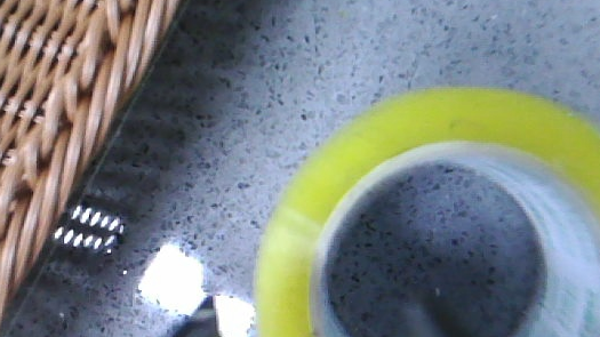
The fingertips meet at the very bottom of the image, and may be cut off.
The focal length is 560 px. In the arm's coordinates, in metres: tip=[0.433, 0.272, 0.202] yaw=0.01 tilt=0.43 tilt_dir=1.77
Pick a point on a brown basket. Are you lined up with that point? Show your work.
Brown basket: pixel (58, 9)
Going straight down, the gripper lands at: (322, 310)
Error right in the picture ~ -0.085 m
Error up in the picture ~ 0.094 m
Picture right, in the arm's axes = (cos(yaw), sin(yaw)) = (cos(0.01), sin(0.01)) = (1.000, 0.010)
Picture up, in the arm's axes = (-sin(yaw), cos(yaw)) = (-0.010, 1.000)
Move = error right * picture right + error up * picture up = -0.085 * (1.000, 0.010) + 0.094 * (-0.010, 1.000) = (-0.086, 0.093) m
Goal = tip + move = (0.433, 0.272) + (-0.086, 0.093) = (0.347, 0.365) m
Length of the move = sqrt((-0.086)**2 + 0.093**2) = 0.127 m
Lined up (within 0.02 m)? 0.127 >= 0.02, so no
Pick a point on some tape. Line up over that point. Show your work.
Tape: pixel (508, 135)
Going straight down, the gripper lands at: (322, 310)
Error right in the picture ~ 0.049 m
Error up in the picture ~ 0.044 m
Picture right, in the arm's axes = (cos(yaw), sin(yaw)) = (cos(0.01), sin(0.01)) = (1.000, 0.010)
Picture up, in the arm's axes = (-sin(yaw), cos(yaw)) = (-0.010, 1.000)
Move = error right * picture right + error up * picture up = 0.049 * (1.000, 0.010) + 0.044 * (-0.010, 1.000) = (0.049, 0.044) m
Goal = tip + move = (0.433, 0.272) + (0.049, 0.044) = (0.482, 0.316) m
Length of the move = sqrt(0.049**2 + 0.044**2) = 0.066 m
Lined up before moving (within 0.02 m)? 0.066 >= 0.02, so no
